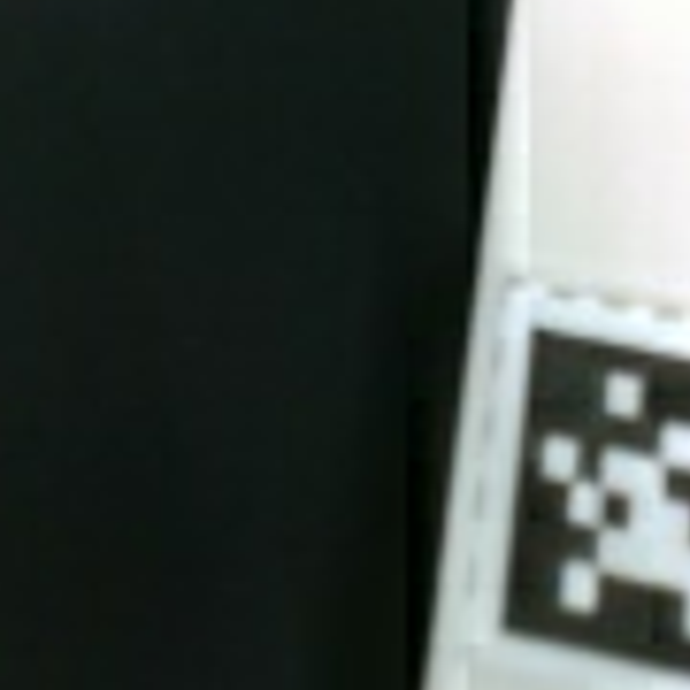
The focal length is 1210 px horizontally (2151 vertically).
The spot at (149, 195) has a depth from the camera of 163 mm.
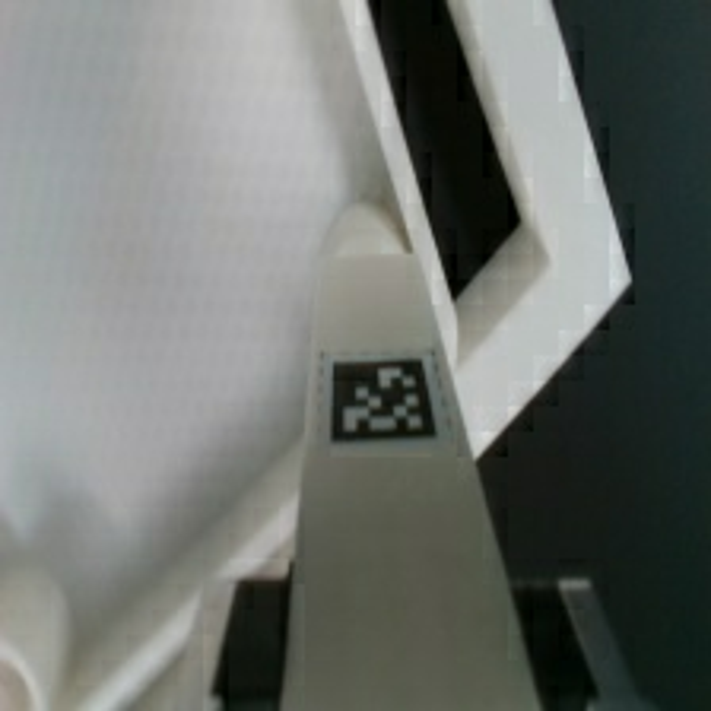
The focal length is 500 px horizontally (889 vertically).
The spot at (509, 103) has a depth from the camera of 150 mm.
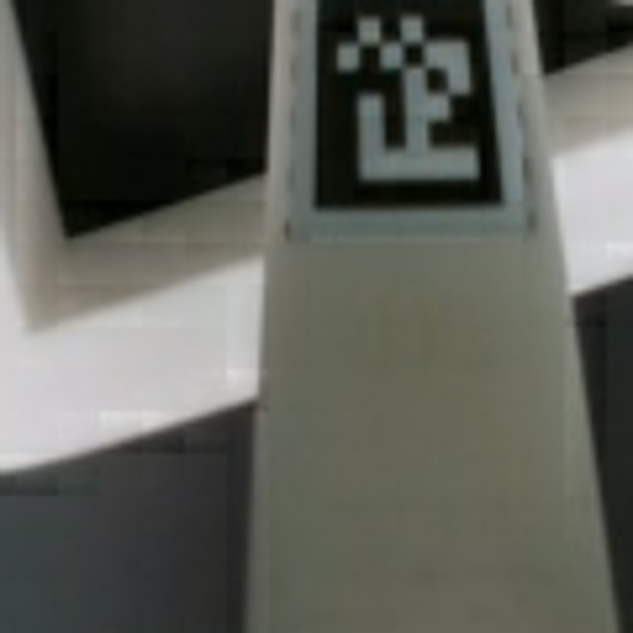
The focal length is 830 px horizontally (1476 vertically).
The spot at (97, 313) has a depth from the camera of 201 mm.
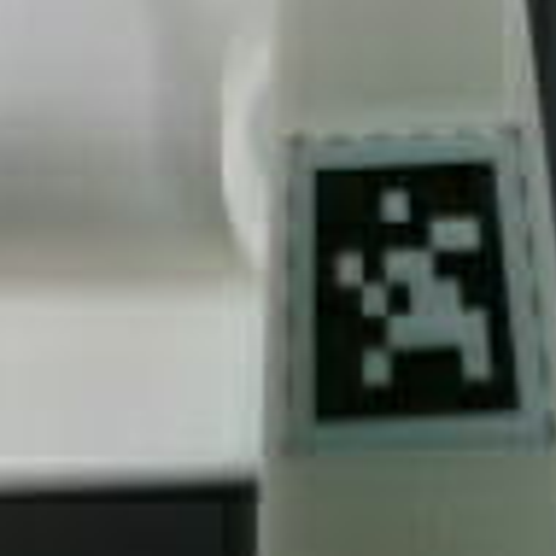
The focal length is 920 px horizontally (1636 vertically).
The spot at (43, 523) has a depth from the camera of 249 mm.
